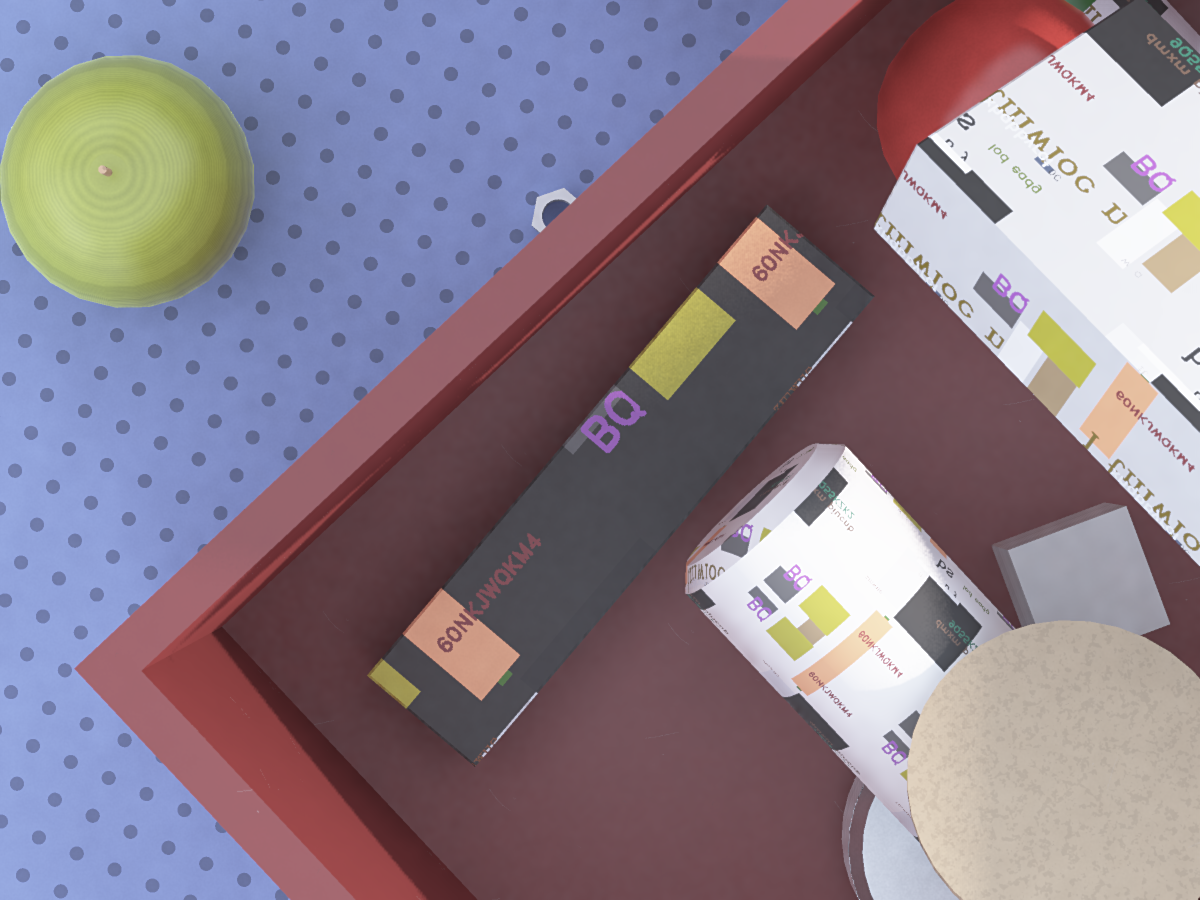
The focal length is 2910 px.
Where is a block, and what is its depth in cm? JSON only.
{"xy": [1082, 572], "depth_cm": 91.0}
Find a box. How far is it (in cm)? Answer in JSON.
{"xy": [620, 485], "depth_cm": 91.0}
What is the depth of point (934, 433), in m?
0.95
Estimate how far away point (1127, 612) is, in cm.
91.0
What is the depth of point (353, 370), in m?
0.95
